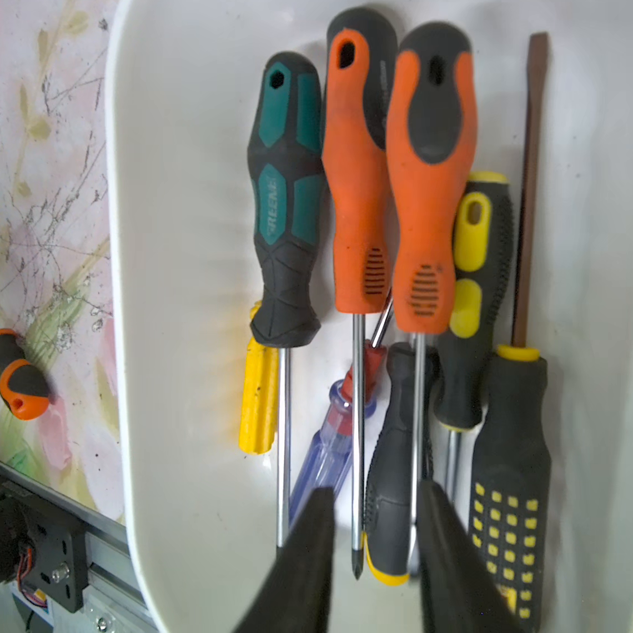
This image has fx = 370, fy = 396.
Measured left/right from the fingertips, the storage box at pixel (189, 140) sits 8 centimetres to the left.
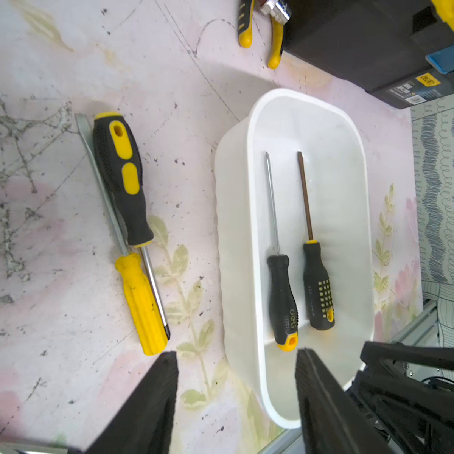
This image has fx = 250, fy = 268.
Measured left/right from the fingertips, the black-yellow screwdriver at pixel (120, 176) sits 8 centimetres to the left.
